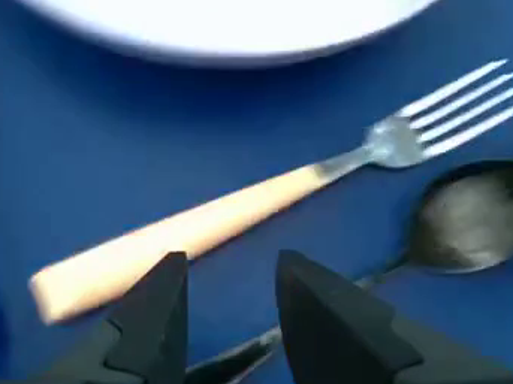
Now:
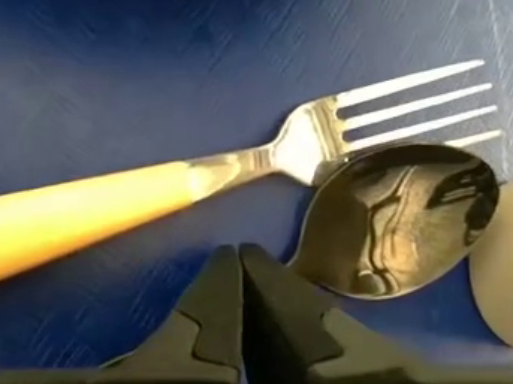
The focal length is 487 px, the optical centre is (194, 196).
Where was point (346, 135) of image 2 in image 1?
[416, 130]
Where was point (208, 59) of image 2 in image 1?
[310, 108]
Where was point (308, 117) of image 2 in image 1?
[382, 125]
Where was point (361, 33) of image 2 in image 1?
[408, 67]
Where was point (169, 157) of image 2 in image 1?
[300, 166]
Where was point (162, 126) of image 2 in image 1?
[292, 150]
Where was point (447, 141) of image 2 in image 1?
[498, 117]
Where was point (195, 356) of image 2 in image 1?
on the gripper
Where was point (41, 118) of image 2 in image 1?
[228, 159]
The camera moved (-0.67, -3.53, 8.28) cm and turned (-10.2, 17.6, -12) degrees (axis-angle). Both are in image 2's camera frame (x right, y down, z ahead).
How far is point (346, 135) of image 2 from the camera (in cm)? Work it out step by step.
Same point in image 1: (416, 130)
Lens distortion: small
Without the rotation = (416, 130) rotated by (10.2, -17.6, 12) degrees = (275, 79)
Disparity in x = 275 - 346 = -71 px
Pixels from centre = 275 - 194 = 81 px
Depth = (focal length * move right - pixels from centre * move ahead) / disparity = (487 * (-0.67) - 81 * 8.28) / (-71) = (-326.29 - 670.68) / (-71) = -996.97 / (-71) = 14.0 cm
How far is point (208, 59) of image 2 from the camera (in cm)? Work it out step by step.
Same point in image 1: (310, 108)
Lens distortion: small
Without the rotation = (310, 108) rotated by (10.2, -17.6, 12) degrees = (186, 30)
Disparity in y = 30 - 59 = -29 px
Pixels from centre = 30 - 196 = -166 px
Depth = (focal length * move down - pixels from centre * move ahead) / disparity = (487 * (-3.53) - (-166) * 8.28) / (-29) = (-1719.11 - (-1374.48)) / (-29) = -344.63 / (-29) = 11.9 cm
